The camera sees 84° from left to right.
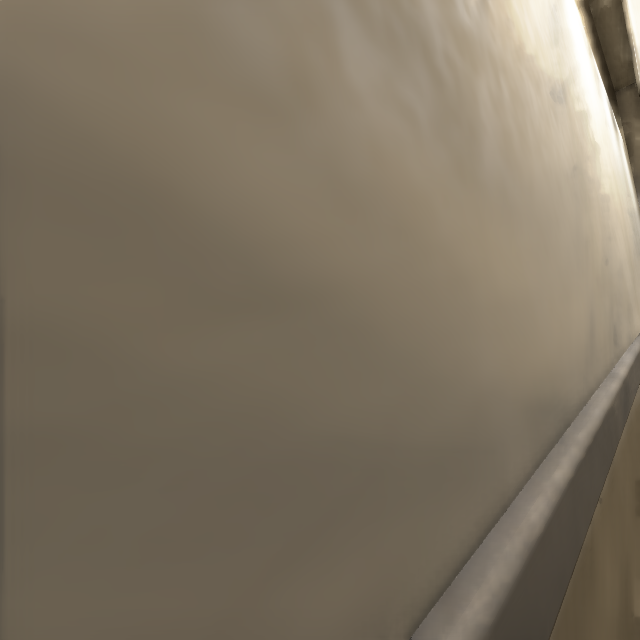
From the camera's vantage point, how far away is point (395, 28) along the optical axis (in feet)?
0.551

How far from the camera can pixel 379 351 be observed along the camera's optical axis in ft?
0.400

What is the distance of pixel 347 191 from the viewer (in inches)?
4.83

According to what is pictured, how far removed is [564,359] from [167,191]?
13.21 inches

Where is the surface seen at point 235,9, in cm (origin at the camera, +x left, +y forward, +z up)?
(2.4, 9.9, 8.7)

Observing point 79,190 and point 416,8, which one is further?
point 416,8

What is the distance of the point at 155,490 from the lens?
2.63 inches

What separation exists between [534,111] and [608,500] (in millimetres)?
396

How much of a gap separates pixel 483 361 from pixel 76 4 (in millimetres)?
193

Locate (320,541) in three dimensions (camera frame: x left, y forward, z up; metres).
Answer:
(0.000, 0.092, -0.058)

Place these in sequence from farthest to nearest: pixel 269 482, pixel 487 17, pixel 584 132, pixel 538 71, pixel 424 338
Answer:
1. pixel 584 132
2. pixel 538 71
3. pixel 487 17
4. pixel 424 338
5. pixel 269 482

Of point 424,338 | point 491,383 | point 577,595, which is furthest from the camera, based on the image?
point 577,595

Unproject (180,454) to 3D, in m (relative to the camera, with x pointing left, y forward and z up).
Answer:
(0.028, 0.071, -0.027)

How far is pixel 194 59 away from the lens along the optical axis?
0.087 m

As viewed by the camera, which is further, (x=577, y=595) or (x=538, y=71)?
(x=538, y=71)

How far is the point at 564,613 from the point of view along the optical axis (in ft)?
0.689

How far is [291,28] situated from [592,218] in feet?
2.085

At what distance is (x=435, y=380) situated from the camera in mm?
145

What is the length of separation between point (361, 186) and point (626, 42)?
2.641m

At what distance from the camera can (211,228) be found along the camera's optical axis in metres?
0.083

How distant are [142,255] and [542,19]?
27.49 inches

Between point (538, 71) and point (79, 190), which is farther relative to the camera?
point (538, 71)

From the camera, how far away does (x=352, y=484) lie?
103 mm
